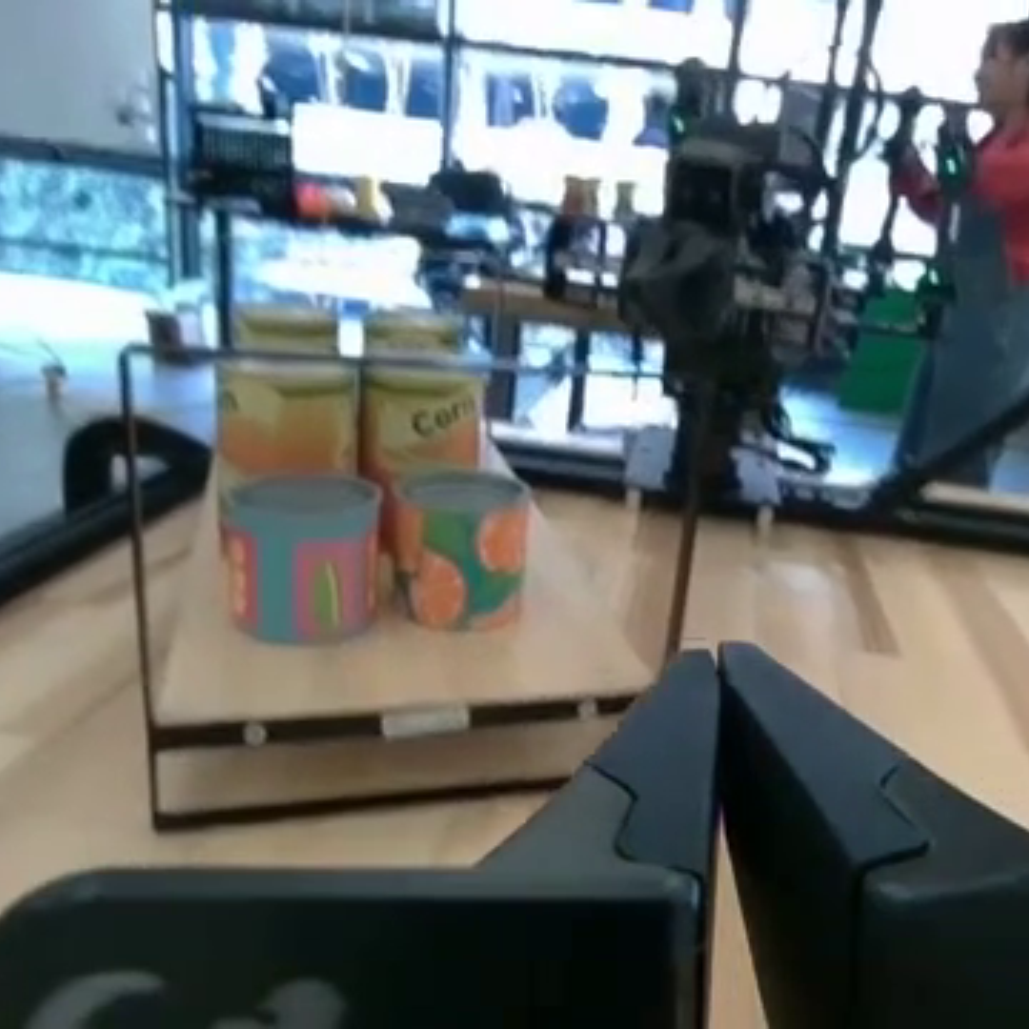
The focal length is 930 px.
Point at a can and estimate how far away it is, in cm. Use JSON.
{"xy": [461, 510], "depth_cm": 41.3}
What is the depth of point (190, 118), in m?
3.733
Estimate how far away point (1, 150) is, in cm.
384.3
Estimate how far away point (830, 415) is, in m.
3.588
